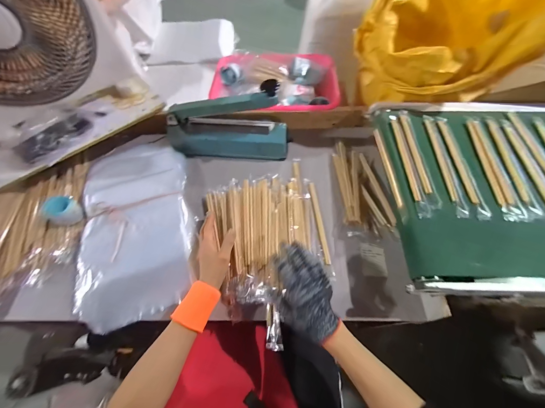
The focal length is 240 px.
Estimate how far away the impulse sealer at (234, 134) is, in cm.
59.4
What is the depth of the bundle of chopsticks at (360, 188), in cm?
58.3
